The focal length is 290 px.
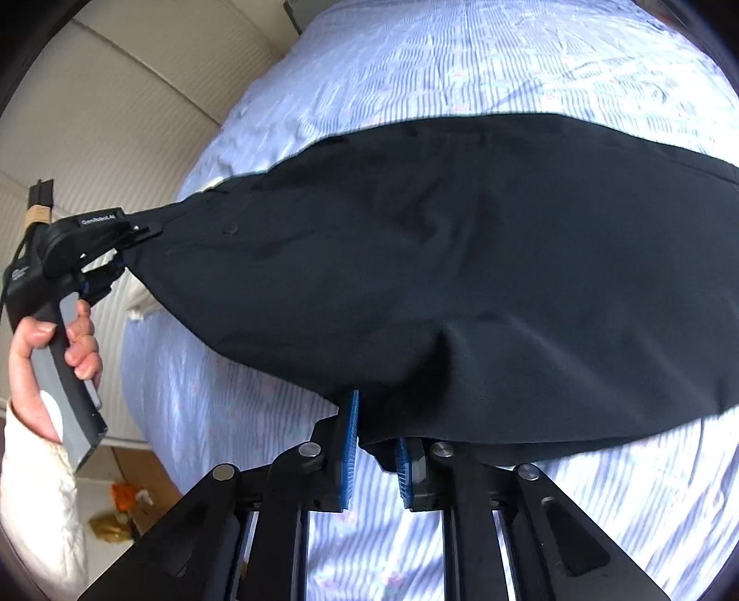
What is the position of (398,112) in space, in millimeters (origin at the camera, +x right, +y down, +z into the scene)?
(28, -230, 261)

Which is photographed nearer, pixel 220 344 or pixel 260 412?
pixel 220 344

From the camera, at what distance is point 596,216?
5.87 inches

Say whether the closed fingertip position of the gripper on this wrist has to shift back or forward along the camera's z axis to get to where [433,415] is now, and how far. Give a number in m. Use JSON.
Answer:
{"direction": "back", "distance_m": 0.028}

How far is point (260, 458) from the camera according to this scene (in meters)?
0.217

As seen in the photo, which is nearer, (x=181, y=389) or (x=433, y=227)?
(x=433, y=227)

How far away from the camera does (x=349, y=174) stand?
241 millimetres

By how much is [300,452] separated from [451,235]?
0.165 meters

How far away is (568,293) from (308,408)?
199 millimetres

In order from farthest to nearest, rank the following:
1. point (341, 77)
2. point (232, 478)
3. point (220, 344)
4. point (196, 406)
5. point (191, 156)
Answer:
point (191, 156) → point (341, 77) → point (196, 406) → point (220, 344) → point (232, 478)

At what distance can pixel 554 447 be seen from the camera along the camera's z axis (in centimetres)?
12.5

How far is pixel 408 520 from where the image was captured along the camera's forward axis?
147 mm

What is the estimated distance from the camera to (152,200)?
976 millimetres

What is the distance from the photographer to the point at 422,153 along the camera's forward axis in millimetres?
220

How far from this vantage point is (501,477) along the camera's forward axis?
0.068 m

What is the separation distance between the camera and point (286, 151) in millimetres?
353

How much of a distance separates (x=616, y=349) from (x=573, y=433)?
60 mm

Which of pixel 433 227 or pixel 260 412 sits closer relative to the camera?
pixel 433 227

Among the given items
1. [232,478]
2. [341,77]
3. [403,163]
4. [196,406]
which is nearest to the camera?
[232,478]

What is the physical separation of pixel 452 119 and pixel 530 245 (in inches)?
6.18

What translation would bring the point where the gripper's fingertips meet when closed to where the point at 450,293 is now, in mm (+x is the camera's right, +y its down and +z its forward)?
(48, -51, 47)

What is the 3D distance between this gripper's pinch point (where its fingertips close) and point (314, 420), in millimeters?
91

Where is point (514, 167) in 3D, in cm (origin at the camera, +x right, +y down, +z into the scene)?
(11.1, -11.7, 18.1)

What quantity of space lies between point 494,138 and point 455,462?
24.4cm

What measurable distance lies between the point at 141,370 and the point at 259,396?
46.1 cm

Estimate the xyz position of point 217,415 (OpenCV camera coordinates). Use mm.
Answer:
(-168, 107, 263)

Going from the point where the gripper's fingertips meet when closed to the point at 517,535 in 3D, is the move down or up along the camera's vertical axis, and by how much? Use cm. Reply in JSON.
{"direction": "down", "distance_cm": 1.7}
